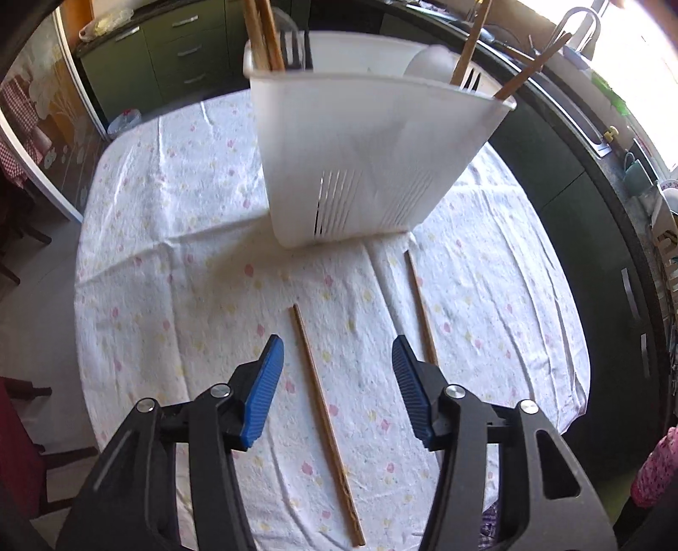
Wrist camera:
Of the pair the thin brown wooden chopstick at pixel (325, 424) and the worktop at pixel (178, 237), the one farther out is the worktop.
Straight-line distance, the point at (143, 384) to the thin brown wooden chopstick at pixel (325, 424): 16 centimetres.
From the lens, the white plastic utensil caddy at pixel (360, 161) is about 13 centimetres away.
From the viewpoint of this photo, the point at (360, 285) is 22 centimetres away.
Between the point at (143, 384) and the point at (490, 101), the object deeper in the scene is the point at (143, 384).
